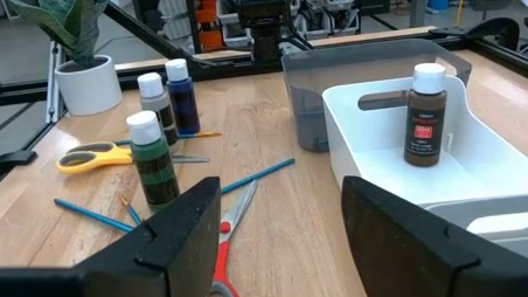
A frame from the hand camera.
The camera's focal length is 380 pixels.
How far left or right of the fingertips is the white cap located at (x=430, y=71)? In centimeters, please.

right by 16.3 centimeters

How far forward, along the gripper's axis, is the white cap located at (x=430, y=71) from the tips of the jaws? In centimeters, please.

24.2 centimeters

